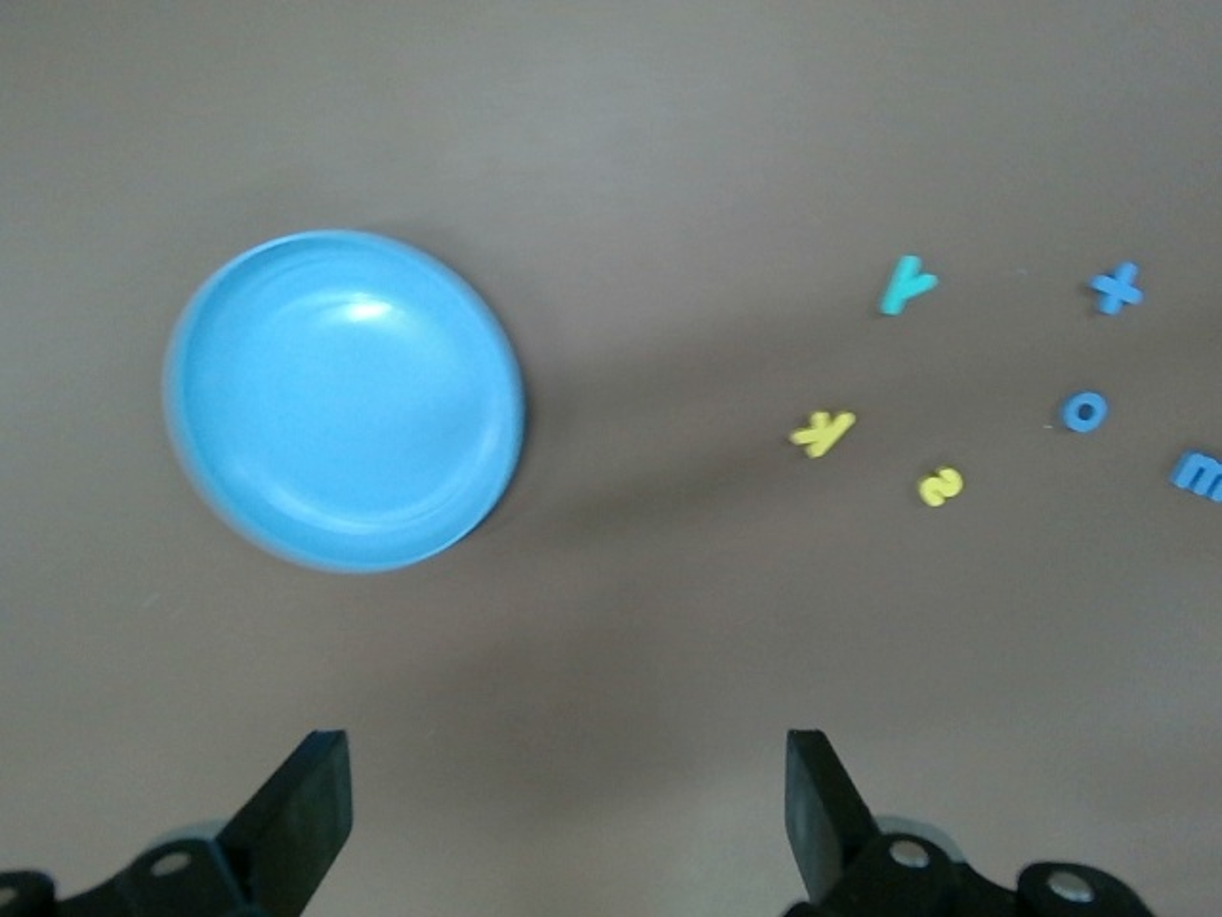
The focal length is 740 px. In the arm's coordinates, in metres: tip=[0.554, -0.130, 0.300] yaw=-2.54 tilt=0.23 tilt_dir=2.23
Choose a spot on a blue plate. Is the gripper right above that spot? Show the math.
Blue plate: at (346, 411)
Where the gripper would land: (591, 415)
Offset right in the picture ~ -0.147 m
Offset up in the picture ~ 0.009 m
Picture right, in the arm's axes = (cos(yaw), sin(yaw)) = (cos(-2.54), sin(-2.54)) = (-0.824, -0.566)
Picture up, in the arm's axes = (-sin(yaw), cos(yaw)) = (0.566, -0.824)
Move = offset right * picture right + offset up * picture up = -0.147 * (-0.824, -0.566) + 0.009 * (0.566, -0.824) = (0.126, 0.076) m
Goal = tip + move = (0.554, -0.130) + (0.126, 0.076) = (0.680, -0.054) m
Length of the move = sqrt(0.126**2 + 0.076**2) = 0.147 m
Lined up (within 0.02 m)? 0.147 >= 0.02, so no
